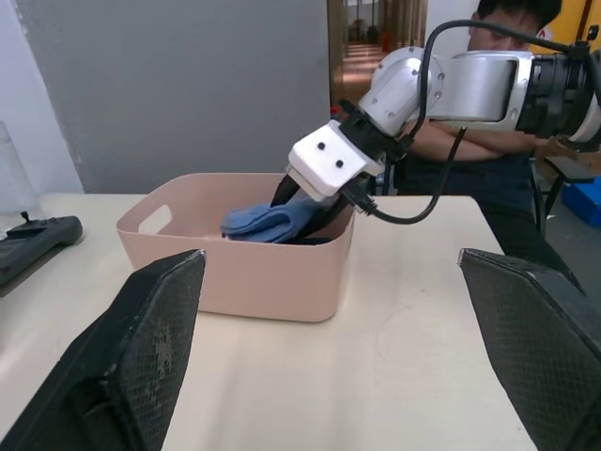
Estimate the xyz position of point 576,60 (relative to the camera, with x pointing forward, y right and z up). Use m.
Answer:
(0.264, 0.198, 0.119)

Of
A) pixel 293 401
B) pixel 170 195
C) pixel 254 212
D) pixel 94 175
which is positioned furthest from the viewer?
pixel 94 175

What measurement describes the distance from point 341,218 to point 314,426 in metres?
0.196

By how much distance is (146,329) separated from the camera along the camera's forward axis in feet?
0.210

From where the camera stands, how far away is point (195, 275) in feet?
0.290

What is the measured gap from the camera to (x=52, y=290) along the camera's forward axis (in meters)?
0.442

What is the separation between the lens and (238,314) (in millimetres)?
366

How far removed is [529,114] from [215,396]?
330 mm

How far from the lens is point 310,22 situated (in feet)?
2.035

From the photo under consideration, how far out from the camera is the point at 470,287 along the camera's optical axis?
0.094 m

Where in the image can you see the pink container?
[238, 267]

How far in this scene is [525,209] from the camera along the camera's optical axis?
0.988 metres

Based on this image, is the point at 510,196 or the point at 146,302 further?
the point at 510,196

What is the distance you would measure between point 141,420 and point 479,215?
551mm

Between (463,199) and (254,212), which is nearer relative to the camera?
(254,212)

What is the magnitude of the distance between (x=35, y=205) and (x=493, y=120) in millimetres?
639

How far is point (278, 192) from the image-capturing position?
0.365m

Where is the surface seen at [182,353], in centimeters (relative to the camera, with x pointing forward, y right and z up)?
(8.0, -2.5, -2.8)
